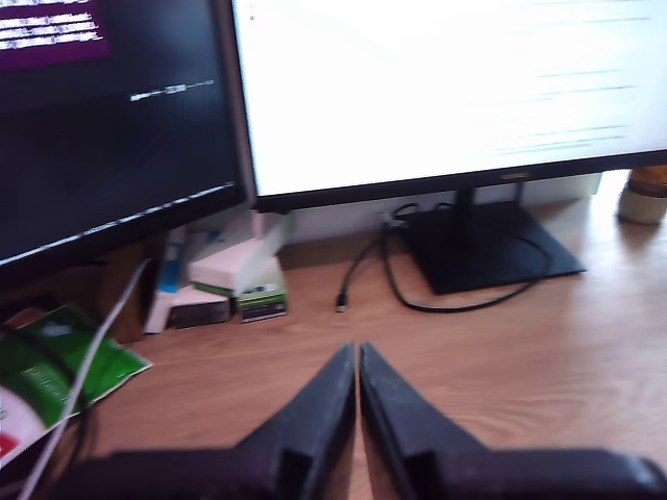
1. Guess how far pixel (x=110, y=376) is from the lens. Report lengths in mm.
413
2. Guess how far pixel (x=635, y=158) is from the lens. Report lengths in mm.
514
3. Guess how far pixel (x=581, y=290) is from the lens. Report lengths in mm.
513
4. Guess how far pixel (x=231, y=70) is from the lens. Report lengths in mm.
399
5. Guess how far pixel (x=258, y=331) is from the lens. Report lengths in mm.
472
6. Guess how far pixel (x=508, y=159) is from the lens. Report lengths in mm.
484
